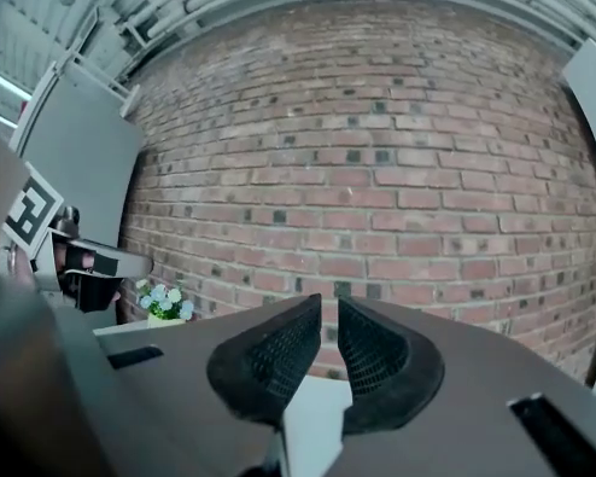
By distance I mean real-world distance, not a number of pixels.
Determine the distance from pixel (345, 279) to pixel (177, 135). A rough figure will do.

About 0.88 m

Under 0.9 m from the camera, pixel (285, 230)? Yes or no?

Yes

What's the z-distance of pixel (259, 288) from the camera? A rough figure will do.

About 0.50 m

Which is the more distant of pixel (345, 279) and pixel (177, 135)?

Pixel (177, 135)

